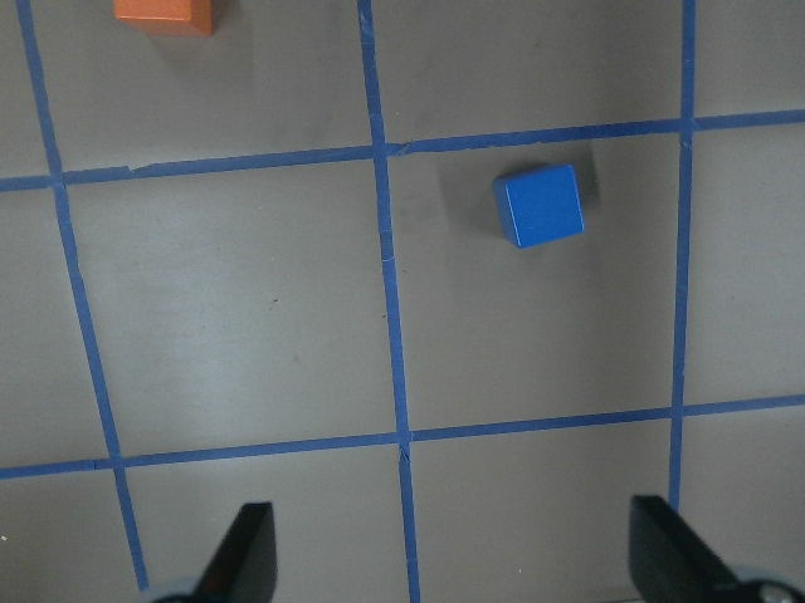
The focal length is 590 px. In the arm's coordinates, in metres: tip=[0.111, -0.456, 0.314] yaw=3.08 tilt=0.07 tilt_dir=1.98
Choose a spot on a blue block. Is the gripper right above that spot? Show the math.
Blue block: at (537, 201)
Spot straight below the gripper: (408, 306)
Gap right in the picture ≈ 0.089 m
Gap up in the picture ≈ 0.082 m
Picture right, in the arm's axes = (cos(yaw), sin(yaw)) = (cos(3.08), sin(3.08)) = (-0.998, 0.062)
Picture up, in the arm's axes = (-sin(yaw), cos(yaw)) = (-0.062, -0.998)
Move = gap right · picture right + gap up · picture up = 0.089 · (-0.998, 0.062) + 0.082 · (-0.062, -0.998) = (-0.094, -0.076) m
Target = tip + move = (0.111, -0.456) + (-0.094, -0.076) = (0.017, -0.532) m
Length of the move = √((-0.094)² + (-0.076)²) = 0.121 m
Lined up (within 0.02 m)? 0.121 ≥ 0.02, so no
